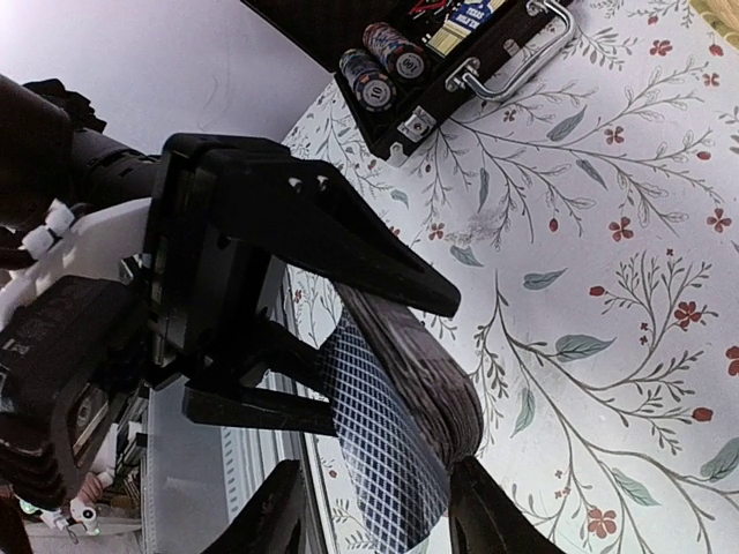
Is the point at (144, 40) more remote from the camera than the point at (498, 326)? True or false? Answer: True
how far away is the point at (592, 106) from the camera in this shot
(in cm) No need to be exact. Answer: 21
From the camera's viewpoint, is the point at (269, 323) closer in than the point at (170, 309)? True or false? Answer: False
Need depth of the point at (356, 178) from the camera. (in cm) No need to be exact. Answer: 39
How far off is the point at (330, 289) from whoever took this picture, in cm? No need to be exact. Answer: 35
